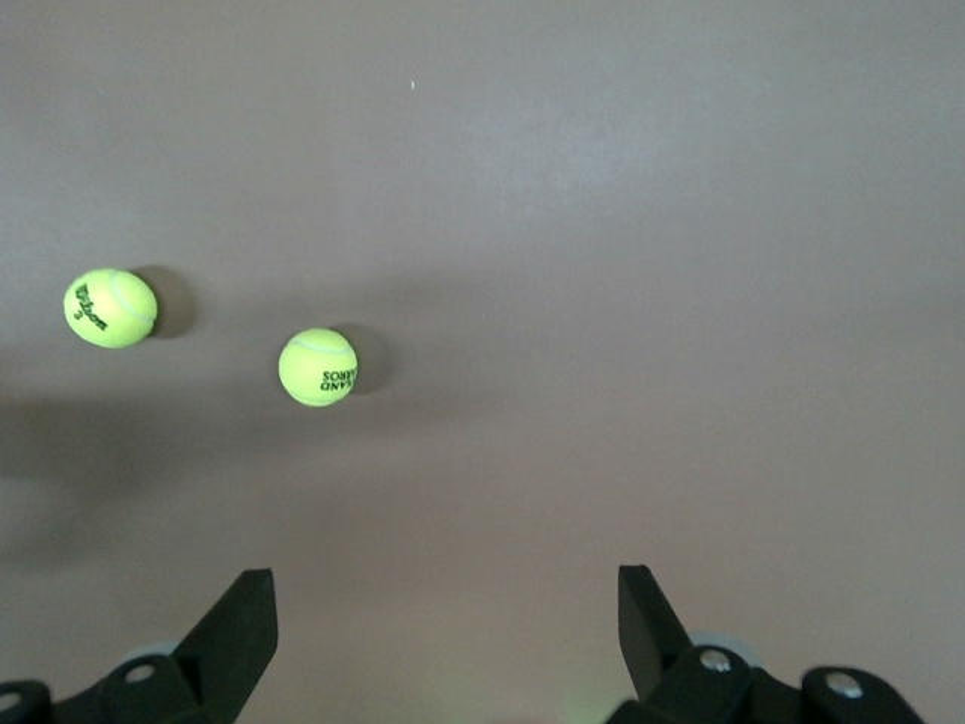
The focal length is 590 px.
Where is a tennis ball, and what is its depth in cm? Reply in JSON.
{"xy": [109, 302], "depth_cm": 48.2}
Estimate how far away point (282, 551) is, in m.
0.60
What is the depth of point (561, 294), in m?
0.54
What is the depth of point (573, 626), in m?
0.64
